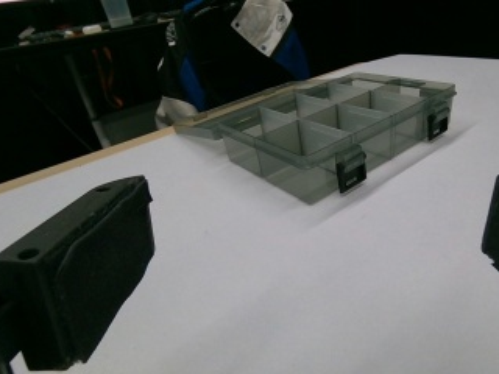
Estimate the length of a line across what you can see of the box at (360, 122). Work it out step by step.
Actual size ~ 21.6 cm
Edges: (237, 164), (455, 91)
Size in pixels = sqrt((455 - 237)**2 + (164 - 91)**2) = 230 px
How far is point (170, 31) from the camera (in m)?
0.967
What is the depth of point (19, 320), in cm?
5.8
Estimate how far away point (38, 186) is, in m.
0.346
